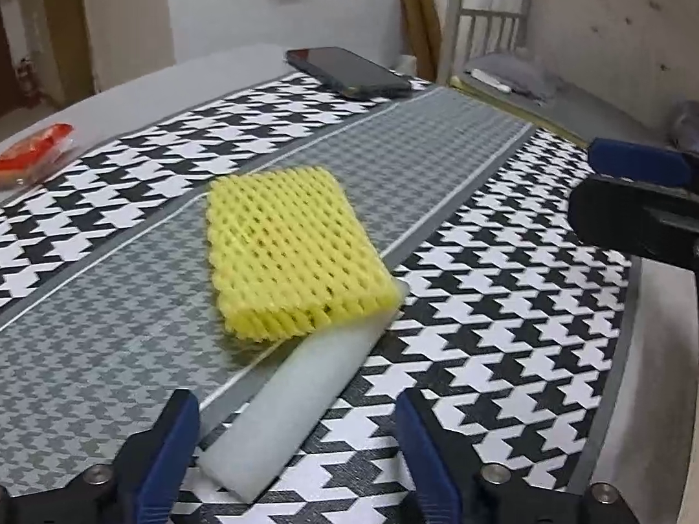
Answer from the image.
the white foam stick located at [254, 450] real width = 22mm
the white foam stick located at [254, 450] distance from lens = 116mm
